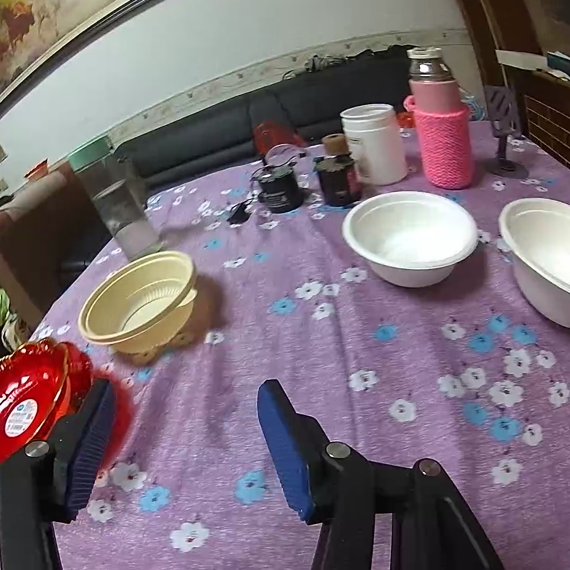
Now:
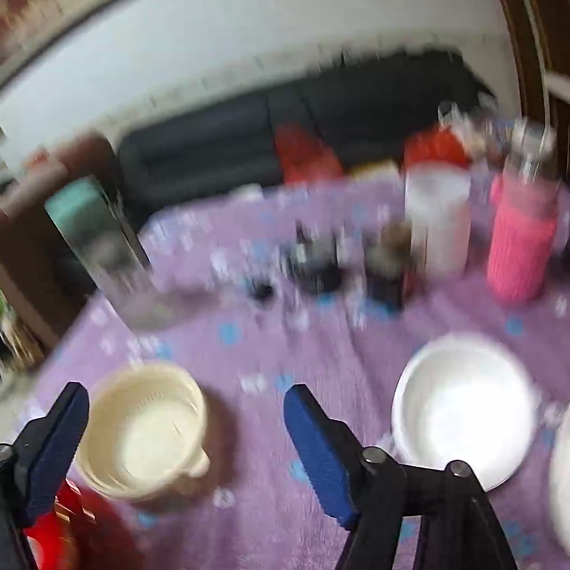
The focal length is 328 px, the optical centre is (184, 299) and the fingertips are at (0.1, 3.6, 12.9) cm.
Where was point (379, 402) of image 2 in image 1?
[339, 253]
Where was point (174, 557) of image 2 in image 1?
[170, 397]
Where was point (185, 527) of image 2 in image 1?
[180, 369]
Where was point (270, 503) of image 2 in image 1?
[257, 336]
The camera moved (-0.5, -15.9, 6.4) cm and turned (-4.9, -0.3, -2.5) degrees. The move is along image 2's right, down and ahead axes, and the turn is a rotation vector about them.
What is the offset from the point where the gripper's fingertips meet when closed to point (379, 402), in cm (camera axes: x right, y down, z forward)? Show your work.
In image 1: (339, 253)
Lens distortion: too large to triangulate
Depth ≈ 24.4 cm
Right of the camera ≈ 17.3 cm
Down from the camera ≈ 9.2 cm
Offset = (right, down, depth) - fingertips = (17.3, 9.2, 24.4) - (0.1, 3.6, 12.9) = (17.2, 5.6, 11.5) cm
Between the fingers? no
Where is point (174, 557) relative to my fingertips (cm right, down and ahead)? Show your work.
In image 1: (170, 397)
Lens distortion: too large to triangulate
Depth ≈ 21.3 cm
Right of the camera ≈ -0.9 cm
Down from the camera ≈ 21.8 cm
Offset = (right, down, depth) - fingertips = (-0.9, 21.8, 21.3) - (0.1, 3.6, 12.9) = (-1.0, 18.2, 8.4) cm
Between the fingers? no
